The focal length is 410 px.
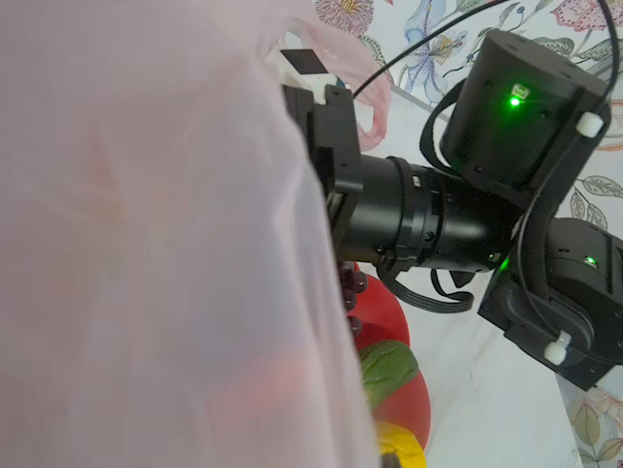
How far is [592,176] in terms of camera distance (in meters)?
0.72

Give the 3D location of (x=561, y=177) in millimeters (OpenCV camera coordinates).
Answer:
(114, -24, 172)

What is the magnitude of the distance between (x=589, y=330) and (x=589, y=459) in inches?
27.49

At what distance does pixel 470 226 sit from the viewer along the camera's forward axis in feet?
0.67

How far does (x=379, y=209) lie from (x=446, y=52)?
0.59 m

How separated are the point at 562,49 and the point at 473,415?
61.4 cm

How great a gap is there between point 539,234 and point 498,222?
0.091ft

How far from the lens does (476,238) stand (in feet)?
0.68

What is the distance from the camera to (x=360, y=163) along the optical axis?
184 mm

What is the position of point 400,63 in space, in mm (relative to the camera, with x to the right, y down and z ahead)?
(156, -271, 691)

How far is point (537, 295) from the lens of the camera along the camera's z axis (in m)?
0.18

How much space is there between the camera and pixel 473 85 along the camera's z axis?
18.0 cm

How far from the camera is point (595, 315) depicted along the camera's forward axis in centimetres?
17.8

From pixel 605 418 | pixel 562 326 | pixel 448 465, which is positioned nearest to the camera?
pixel 562 326

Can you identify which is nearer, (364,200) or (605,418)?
(364,200)

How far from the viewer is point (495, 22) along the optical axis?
0.63 metres

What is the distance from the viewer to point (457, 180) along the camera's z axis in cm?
21.1

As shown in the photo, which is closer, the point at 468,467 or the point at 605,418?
the point at 468,467

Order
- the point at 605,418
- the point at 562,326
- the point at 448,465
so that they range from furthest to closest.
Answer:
the point at 605,418, the point at 448,465, the point at 562,326

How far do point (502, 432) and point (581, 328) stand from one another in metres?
0.41

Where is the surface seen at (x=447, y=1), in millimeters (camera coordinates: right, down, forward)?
(205, -323, 594)

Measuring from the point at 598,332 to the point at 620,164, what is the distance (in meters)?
0.69
